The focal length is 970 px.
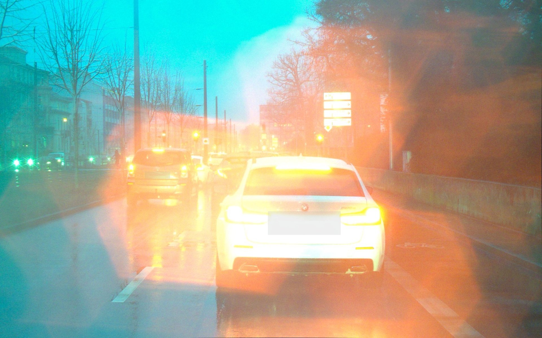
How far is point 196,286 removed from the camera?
379 inches

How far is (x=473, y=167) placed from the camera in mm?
29102

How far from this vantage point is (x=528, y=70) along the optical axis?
24.1m

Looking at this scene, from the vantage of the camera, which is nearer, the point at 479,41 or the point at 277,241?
the point at 277,241

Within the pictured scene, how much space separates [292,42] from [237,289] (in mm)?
53985

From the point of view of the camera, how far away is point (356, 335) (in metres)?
9.64

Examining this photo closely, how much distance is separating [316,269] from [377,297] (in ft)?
2.21

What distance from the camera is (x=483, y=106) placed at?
81.5 feet

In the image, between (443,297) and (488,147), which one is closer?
(443,297)

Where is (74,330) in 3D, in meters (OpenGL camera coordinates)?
(-1.66, -1.40, -8.26)

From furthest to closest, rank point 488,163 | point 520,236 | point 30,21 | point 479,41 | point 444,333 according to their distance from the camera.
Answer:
point 479,41, point 488,163, point 30,21, point 520,236, point 444,333

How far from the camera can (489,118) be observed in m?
24.9

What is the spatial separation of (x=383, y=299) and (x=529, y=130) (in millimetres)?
12744

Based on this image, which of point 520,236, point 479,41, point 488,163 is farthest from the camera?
point 479,41

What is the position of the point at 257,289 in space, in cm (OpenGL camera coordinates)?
(-12, -124, -968)

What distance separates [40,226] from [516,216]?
9.00m

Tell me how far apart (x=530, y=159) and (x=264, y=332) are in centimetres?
1367

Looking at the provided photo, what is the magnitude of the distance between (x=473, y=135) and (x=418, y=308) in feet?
58.4

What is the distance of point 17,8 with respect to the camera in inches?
823

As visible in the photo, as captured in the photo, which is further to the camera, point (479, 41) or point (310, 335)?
point (479, 41)

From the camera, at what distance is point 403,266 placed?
9769 mm

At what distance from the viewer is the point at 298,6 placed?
6253 cm

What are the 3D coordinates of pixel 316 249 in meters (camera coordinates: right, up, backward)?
(0.48, -0.84, -9.72)
